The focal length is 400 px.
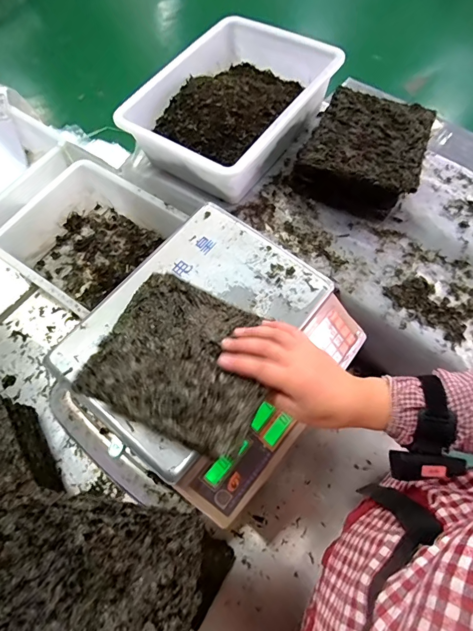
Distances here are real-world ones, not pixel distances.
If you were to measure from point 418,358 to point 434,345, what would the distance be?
0.032m

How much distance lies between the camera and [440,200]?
706 millimetres

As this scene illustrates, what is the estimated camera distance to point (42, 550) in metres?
0.320

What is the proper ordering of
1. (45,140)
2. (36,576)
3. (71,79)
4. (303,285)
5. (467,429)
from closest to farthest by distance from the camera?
(36,576), (467,429), (303,285), (45,140), (71,79)

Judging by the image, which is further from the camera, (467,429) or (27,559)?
(467,429)

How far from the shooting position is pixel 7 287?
2.825 ft

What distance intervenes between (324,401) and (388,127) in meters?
0.513

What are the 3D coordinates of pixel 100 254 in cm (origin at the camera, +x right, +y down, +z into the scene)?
(-29.8, -13.2, 87.2)

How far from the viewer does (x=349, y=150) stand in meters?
0.648

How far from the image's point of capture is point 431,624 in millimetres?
229

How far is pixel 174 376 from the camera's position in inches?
16.83

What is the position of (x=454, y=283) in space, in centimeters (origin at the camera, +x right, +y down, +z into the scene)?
(35.7, -5.2, 65.3)

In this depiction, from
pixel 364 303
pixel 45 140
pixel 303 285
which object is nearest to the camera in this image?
pixel 303 285

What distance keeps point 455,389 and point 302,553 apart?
0.402m

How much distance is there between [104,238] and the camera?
0.889 meters

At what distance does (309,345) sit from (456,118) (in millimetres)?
2027

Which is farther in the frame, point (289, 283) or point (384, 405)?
point (289, 283)

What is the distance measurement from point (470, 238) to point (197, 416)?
1.846 feet

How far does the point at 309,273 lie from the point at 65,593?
0.429m

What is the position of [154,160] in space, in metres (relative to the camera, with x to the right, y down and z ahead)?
(-0.157, -0.299, 0.769)

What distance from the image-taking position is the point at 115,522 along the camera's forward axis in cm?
34.6

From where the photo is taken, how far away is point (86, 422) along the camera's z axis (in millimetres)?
573

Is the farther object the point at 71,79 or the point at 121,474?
the point at 71,79
